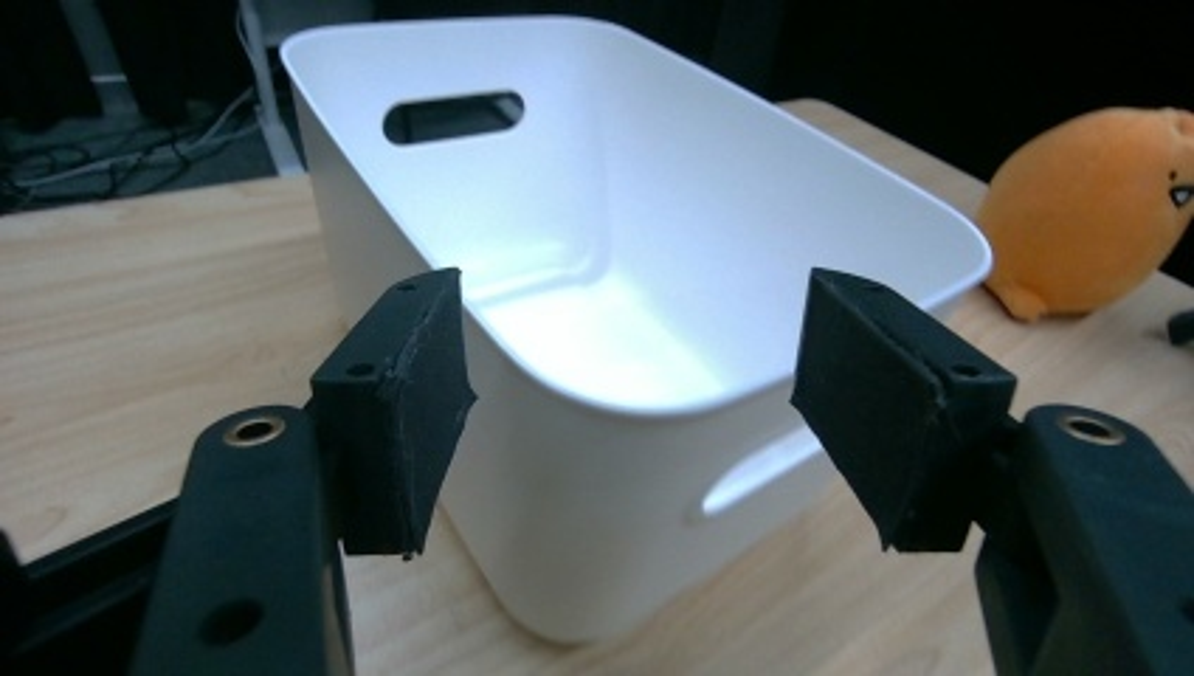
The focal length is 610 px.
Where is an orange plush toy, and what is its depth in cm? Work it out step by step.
Pixel: (1082, 218)
Endpoints: (1085, 114), (1085, 311)
Size in pixels = 311 - 114 = 197 px
Actual size ≈ 13.5 cm
Depth = focal length * actual size / size in pixels = 610 * 13.5 / 197 = 41.8 cm
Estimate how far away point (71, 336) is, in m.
0.31
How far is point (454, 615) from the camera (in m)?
0.24
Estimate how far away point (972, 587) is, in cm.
27.6
